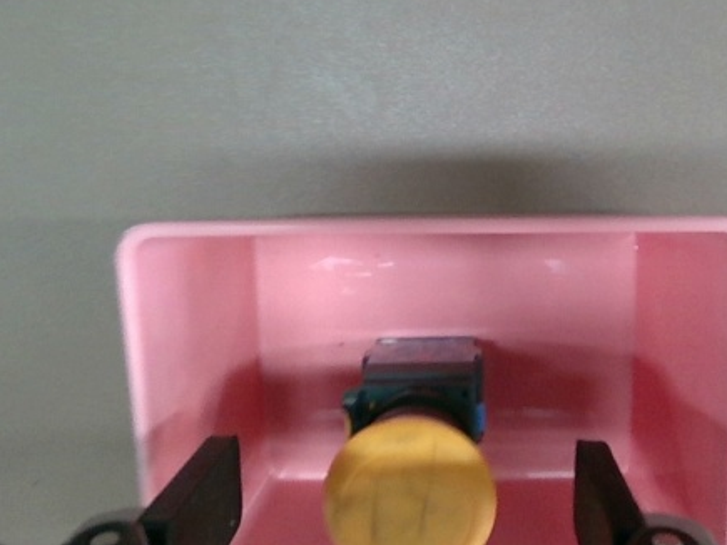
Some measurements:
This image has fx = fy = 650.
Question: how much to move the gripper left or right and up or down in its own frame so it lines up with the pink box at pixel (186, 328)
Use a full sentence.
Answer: To center the pink box at pixel (186, 328) on the tool axis, the gripper moves 59 mm left and 33 mm up.

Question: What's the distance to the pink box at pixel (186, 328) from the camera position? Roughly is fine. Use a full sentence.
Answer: Measured from the camera, the pink box at pixel (186, 328) is 167 mm away.

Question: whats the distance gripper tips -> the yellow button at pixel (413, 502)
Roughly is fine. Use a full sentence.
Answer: From the fingertips, the distance to the yellow button at pixel (413, 502) comes to 24 mm.

